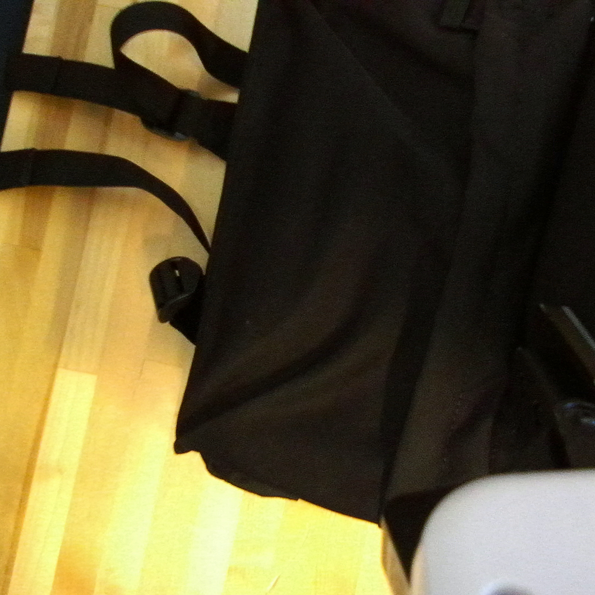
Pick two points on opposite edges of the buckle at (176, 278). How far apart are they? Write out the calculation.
Physical span: about 3.0 cm
Endpoints: (171, 257), (184, 308)
Span in pixels = sqrt((184 - 171)^2 + (308 - 257)^2) = 53 px
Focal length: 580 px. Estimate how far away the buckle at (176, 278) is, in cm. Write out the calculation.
Depth = focal length * physical span / span in pixels = 580 * 3.0 / 53 = 32.8 cm
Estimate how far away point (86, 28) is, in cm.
39.0
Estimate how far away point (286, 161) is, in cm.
31.2
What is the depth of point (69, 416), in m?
0.385
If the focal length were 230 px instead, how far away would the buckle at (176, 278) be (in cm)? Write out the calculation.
Depth = focal length * physical span / span in pixels = 230 * 3.0 / 53 = 13.0 cm
